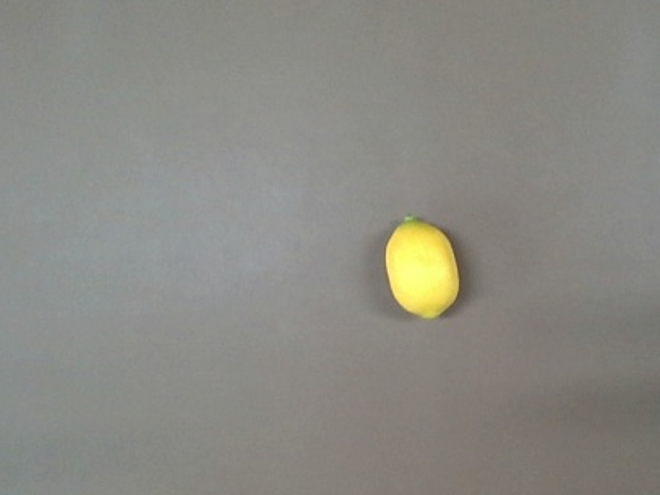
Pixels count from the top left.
The lemon width?
(A) 6.1 centimeters
(B) 4.0 centimeters

(A)

Give me the depth of the lemon.
(A) 53.8 centimeters
(B) 18.8 centimeters
(C) 37.9 centimeters
(D) 26.7 centimeters

(A)

